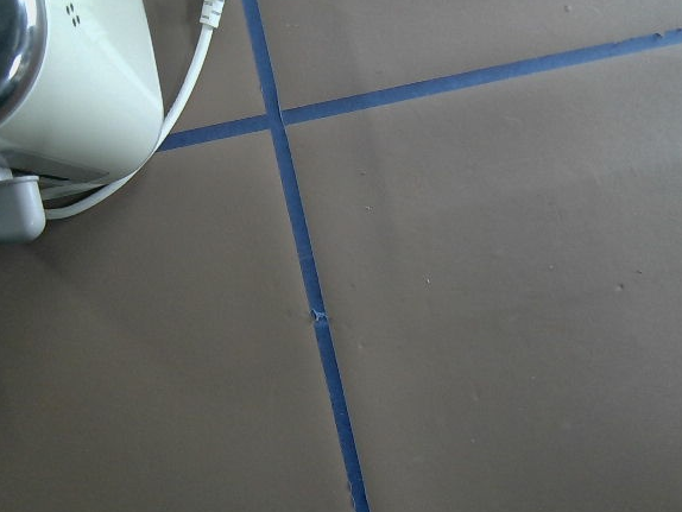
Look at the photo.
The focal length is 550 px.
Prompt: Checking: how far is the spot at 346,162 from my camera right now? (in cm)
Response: roughly 36.6 cm

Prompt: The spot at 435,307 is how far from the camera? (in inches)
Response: roughly 14.7 in

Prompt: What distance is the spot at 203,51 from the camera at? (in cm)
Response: roughly 35.1 cm

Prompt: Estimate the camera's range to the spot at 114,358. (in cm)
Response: roughly 36.3 cm

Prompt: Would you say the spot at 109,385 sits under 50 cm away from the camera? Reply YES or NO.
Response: YES

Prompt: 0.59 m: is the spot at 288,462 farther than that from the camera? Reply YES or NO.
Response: NO

